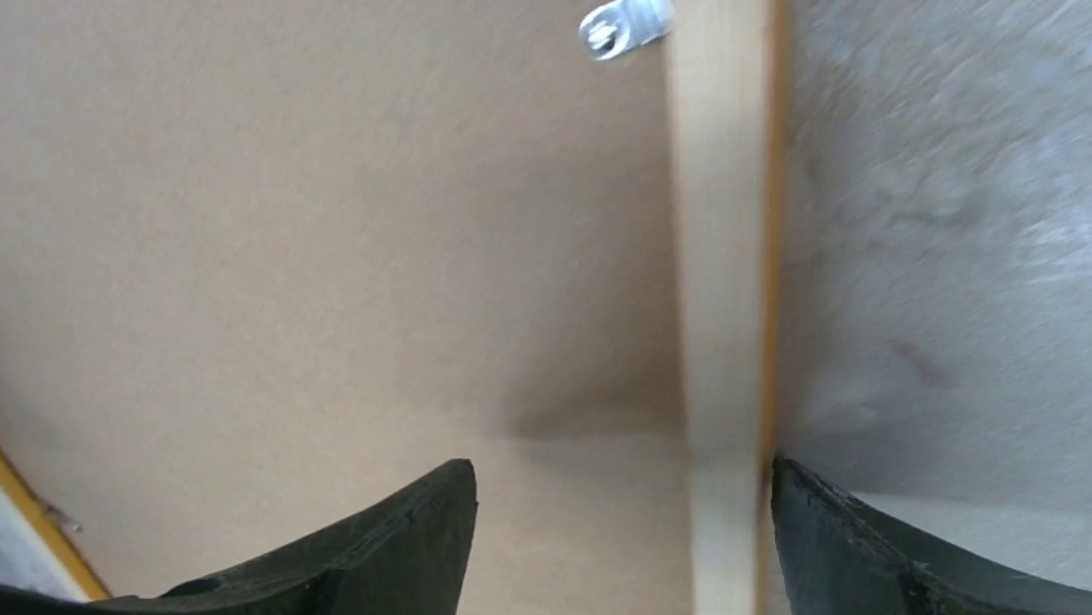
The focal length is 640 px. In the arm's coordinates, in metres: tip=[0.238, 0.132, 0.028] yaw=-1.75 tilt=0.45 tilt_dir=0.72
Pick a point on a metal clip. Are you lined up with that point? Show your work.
Metal clip: at (610, 30)
Going straight down, the gripper lands at: (634, 453)
Error right in the picture ≈ -0.004 m
Error up in the picture ≈ 0.091 m
Picture right, in the arm's axes = (cos(yaw), sin(yaw)) = (cos(-1.75), sin(-1.75)) = (-0.178, -0.984)
Picture up, in the arm's axes = (-sin(yaw), cos(yaw)) = (0.984, -0.178)
Move = error right · picture right + error up · picture up = -0.004 · (-0.178, -0.984) + 0.091 · (0.984, -0.178) = (0.090, -0.012) m
Target = tip + move = (0.238, 0.132) + (0.090, -0.012) = (0.328, 0.120) m
Length of the move = √(0.090² + (-0.012)²) = 0.091 m
Lined up (within 0.02 m)? 0.091 ≥ 0.02, so no
